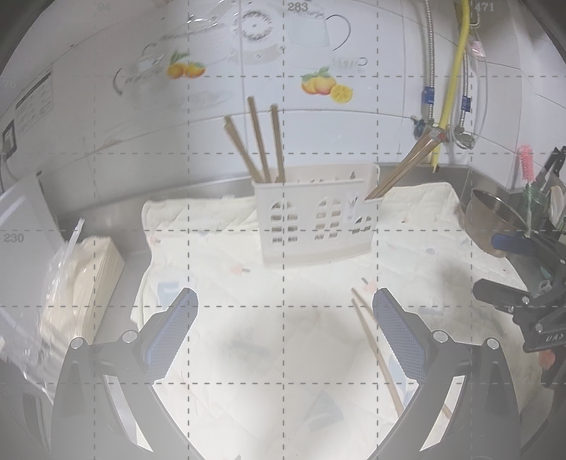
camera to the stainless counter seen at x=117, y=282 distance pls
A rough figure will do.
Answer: Approximately 314 mm
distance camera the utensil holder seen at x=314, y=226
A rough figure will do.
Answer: Approximately 306 mm
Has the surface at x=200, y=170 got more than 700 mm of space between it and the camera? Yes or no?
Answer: No
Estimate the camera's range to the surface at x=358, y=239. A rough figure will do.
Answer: Approximately 342 mm
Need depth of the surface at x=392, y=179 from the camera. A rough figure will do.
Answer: Approximately 273 mm
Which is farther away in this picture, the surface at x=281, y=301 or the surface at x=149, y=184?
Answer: The surface at x=149, y=184
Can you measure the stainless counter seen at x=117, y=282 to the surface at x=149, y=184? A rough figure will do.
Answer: Approximately 200 mm
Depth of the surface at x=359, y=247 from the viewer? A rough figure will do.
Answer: Approximately 353 mm
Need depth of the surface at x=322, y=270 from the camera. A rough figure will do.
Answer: Approximately 336 mm
